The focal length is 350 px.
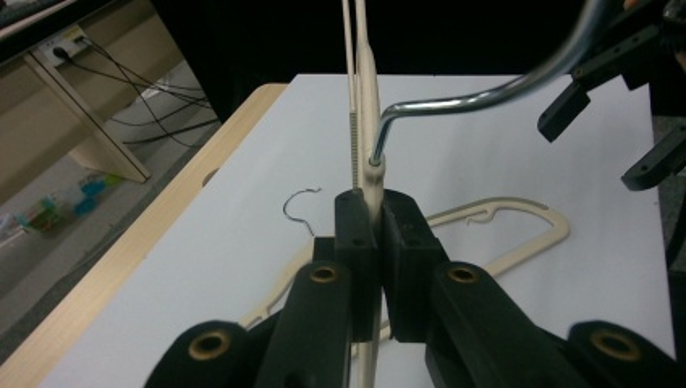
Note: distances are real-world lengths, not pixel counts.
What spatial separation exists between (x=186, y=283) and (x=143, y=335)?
63mm

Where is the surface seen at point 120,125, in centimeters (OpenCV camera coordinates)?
(-135.4, -42.0, 211.6)

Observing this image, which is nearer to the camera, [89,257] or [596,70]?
[596,70]

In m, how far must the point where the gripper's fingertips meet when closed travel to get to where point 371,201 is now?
0.006

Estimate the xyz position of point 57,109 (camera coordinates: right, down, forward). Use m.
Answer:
(-1.092, -0.326, 1.327)

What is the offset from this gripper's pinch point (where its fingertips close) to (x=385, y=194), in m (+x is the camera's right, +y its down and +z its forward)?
(0.004, -0.007, 0.000)

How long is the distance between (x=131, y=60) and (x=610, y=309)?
1.784 metres

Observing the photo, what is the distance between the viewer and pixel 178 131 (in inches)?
76.29

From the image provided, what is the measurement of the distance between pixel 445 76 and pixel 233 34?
1.069 metres

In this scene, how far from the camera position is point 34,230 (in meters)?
1.624

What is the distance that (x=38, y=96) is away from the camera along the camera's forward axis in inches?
49.85

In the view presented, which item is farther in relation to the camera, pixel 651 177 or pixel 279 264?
pixel 279 264

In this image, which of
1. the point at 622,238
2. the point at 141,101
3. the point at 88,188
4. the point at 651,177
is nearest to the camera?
the point at 651,177

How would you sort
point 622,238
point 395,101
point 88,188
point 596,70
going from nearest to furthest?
point 596,70 < point 622,238 < point 395,101 < point 88,188

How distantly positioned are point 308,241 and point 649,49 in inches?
12.42

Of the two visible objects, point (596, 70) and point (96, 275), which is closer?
point (596, 70)

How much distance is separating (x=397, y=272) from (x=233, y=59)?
1481mm

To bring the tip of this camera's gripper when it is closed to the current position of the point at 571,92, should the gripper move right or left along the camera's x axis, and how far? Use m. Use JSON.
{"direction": "right", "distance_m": 0.152}

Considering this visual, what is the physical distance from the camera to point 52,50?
4.117 ft

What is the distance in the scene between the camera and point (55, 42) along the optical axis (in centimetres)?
125.6

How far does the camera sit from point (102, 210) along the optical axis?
1.629 meters

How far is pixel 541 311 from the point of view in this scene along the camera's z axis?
27.8 cm

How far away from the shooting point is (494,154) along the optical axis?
397mm

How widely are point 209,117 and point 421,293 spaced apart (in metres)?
2.072

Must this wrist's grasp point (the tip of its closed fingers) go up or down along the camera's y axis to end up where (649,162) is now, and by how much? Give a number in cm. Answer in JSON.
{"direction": "up", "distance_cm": 2.5}

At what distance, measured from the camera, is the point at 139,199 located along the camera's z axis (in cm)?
161.4

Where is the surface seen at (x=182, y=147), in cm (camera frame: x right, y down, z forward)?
(-83.4, -24.0, 180.7)
